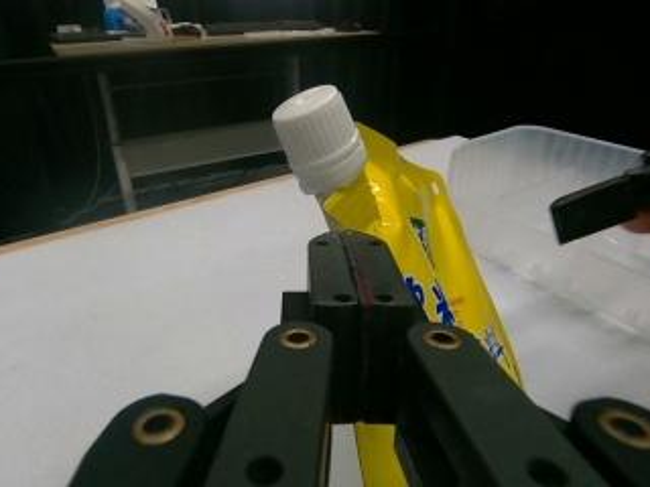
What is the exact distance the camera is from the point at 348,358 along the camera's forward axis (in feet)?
0.26

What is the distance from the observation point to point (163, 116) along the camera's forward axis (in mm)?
1611

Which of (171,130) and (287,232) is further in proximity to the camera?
(171,130)

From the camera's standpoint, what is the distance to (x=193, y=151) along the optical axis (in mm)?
1721

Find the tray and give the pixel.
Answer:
(559, 191)

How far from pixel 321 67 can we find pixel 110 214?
1032 millimetres

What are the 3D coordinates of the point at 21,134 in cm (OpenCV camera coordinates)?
(-99.4, -35.6, 138.0)

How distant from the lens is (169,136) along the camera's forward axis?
164.6 cm

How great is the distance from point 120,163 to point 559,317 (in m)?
1.56

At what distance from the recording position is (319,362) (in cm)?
6.5

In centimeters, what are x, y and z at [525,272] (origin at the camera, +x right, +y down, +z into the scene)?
(17.4, 2.6, 39.4)

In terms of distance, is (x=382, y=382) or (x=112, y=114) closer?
(x=382, y=382)

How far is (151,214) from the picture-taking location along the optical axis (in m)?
0.50

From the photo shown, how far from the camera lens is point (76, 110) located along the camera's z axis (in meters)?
1.53

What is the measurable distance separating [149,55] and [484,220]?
979mm

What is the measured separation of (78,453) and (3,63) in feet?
3.03

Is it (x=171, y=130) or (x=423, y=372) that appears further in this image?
(x=171, y=130)

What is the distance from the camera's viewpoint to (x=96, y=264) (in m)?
0.41

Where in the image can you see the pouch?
(437, 274)
